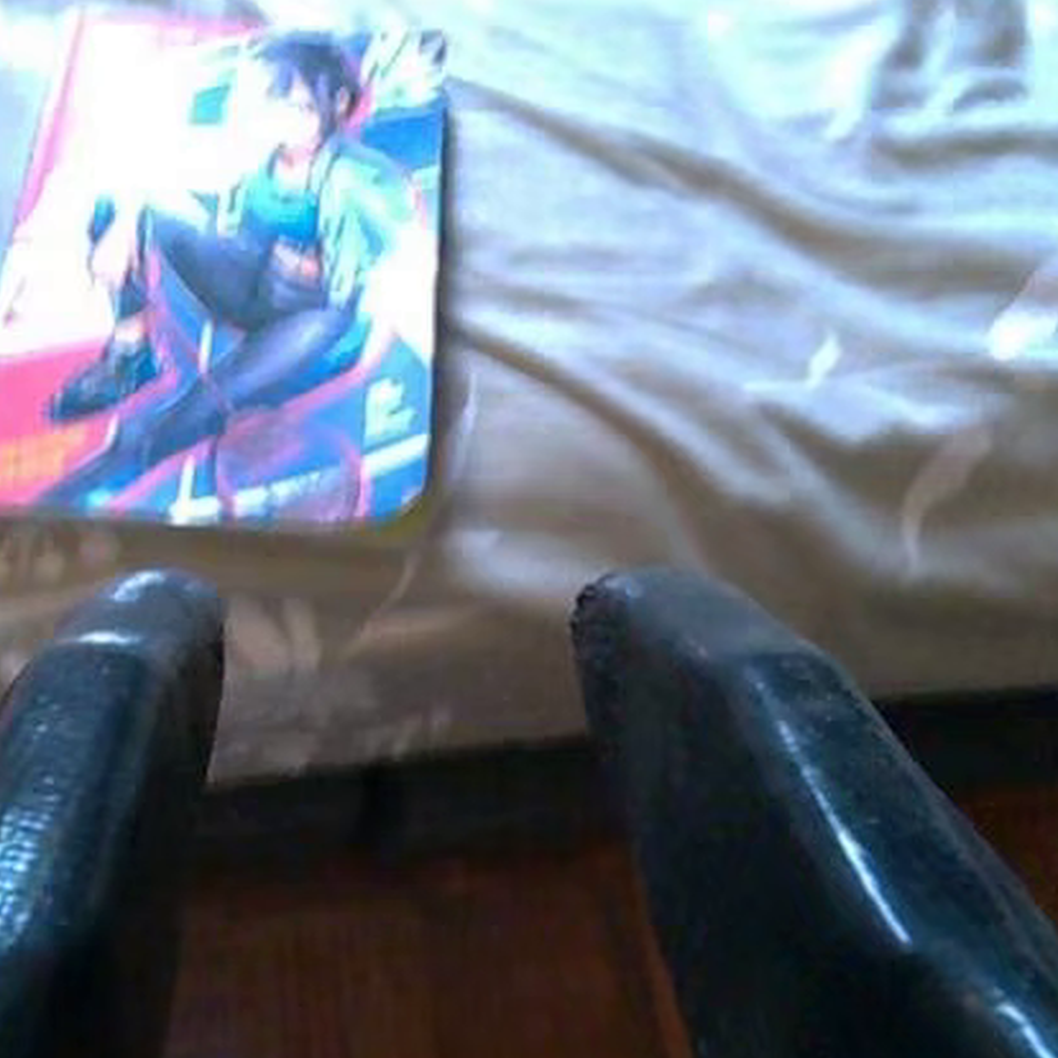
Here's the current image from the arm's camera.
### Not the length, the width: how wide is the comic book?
14.5 cm

